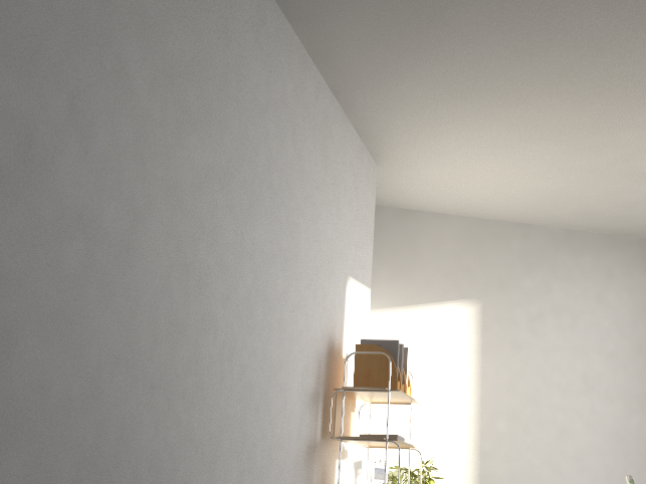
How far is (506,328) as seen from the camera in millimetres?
6688

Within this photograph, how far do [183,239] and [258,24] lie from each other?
121 centimetres

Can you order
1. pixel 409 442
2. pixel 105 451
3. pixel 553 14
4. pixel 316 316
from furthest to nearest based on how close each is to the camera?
pixel 409 442, pixel 316 316, pixel 553 14, pixel 105 451

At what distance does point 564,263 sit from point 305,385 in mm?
3248

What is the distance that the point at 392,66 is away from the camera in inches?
181

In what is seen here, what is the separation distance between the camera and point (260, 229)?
384cm

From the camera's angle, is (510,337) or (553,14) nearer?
(553,14)

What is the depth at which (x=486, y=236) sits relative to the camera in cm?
686

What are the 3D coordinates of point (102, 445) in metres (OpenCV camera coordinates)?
(-0.63, 0.58, 2.59)

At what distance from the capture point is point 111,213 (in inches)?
105

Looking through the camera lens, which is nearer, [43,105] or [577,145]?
[43,105]

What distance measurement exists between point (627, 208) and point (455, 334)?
1.57m

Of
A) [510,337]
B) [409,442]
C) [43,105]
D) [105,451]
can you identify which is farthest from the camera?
[510,337]

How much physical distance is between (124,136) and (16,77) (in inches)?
20.8

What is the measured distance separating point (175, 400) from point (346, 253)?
2.28 meters

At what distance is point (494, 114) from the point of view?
200 inches

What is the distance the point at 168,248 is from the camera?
3.01 meters

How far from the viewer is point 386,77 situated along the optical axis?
4.73 meters

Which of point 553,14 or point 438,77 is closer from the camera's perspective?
point 553,14

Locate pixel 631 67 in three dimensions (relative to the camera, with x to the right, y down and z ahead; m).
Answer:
(1.55, -0.88, 4.43)

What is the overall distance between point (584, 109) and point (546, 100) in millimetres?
250

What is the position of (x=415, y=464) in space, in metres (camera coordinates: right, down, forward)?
(0.66, 1.58, 6.29)

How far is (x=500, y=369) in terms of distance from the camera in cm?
660
